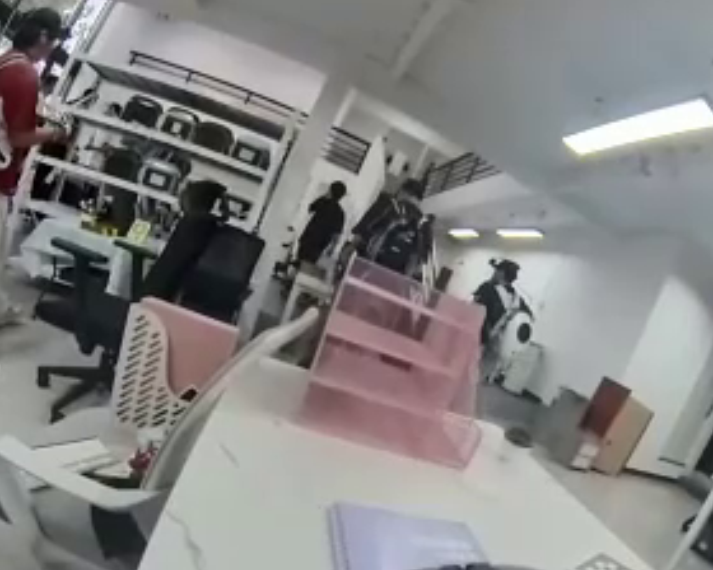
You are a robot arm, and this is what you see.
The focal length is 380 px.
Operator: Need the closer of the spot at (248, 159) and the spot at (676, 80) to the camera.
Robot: The spot at (676, 80).
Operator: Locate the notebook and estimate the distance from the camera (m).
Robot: (401, 540), 0.4 m
